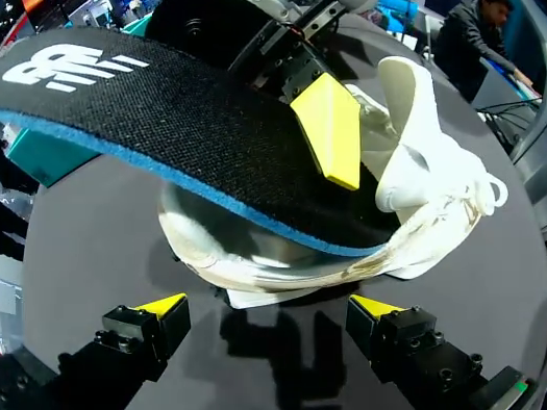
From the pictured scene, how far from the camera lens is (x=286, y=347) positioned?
0.15m

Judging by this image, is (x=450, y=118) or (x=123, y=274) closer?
(x=123, y=274)

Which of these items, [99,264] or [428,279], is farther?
[99,264]

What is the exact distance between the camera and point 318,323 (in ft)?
0.52

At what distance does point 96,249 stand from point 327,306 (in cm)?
27.5

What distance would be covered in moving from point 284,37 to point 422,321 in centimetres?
14.6

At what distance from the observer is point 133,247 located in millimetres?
205

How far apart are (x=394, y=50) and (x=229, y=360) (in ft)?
2.03

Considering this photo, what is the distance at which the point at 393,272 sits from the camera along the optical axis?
0.16m

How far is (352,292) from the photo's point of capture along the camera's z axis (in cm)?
16.7

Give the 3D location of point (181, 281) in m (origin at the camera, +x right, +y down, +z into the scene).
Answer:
(-0.086, 0.070, 0.185)

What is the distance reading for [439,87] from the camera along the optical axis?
0.29 meters

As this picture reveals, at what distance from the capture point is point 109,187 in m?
0.25

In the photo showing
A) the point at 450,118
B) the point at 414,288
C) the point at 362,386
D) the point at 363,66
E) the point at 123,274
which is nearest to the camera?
the point at 362,386

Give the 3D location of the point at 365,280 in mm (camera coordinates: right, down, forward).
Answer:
(79, 64, 169)

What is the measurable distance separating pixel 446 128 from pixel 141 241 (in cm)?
43.1

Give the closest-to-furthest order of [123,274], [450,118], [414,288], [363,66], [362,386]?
[362,386]
[414,288]
[123,274]
[450,118]
[363,66]

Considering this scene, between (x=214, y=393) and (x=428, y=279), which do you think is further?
(x=428, y=279)

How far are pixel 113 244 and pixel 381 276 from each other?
290 millimetres

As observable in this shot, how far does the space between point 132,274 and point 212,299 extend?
0.10 meters

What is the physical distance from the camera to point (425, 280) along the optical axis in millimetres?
160

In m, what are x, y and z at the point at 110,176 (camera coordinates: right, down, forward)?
(-0.238, -0.046, 0.258)

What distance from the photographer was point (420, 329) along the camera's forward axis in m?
0.06
